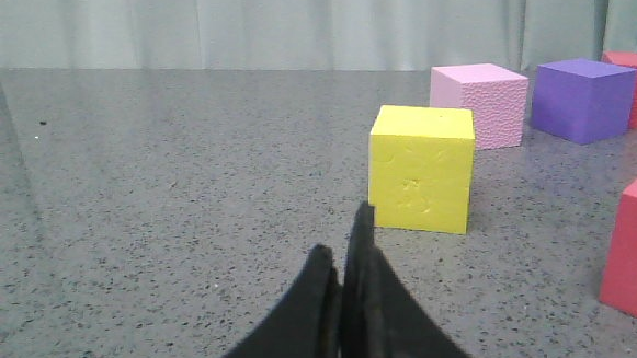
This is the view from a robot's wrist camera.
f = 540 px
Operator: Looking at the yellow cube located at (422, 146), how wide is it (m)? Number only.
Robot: 0.060
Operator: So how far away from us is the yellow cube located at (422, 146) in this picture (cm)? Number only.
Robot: 31.1
